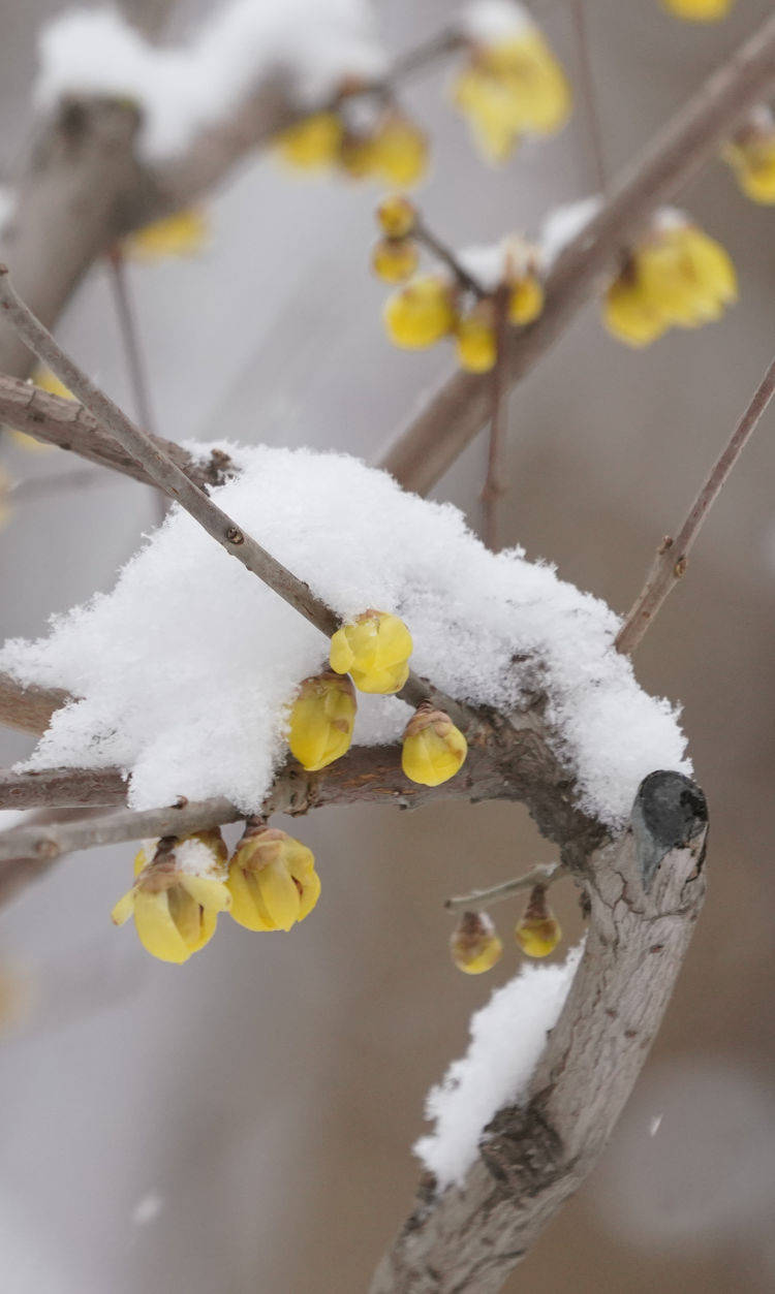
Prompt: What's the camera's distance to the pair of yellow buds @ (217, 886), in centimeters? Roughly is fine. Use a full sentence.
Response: The pair of yellow buds @ (217, 886) sits 20 centimeters from the camera.

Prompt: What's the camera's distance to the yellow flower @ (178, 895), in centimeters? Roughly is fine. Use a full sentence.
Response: The yellow flower @ (178, 895) sits 20 centimeters from the camera.

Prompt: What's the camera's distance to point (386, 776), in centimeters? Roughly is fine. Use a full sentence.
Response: Point (386, 776) sits 23 centimeters from the camera.

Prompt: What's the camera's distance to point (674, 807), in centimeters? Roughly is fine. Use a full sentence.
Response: Point (674, 807) sits 22 centimeters from the camera.

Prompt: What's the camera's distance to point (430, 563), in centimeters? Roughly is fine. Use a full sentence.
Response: Point (430, 563) sits 24 centimeters from the camera.

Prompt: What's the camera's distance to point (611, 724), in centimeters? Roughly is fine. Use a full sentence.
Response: Point (611, 724) sits 24 centimeters from the camera.

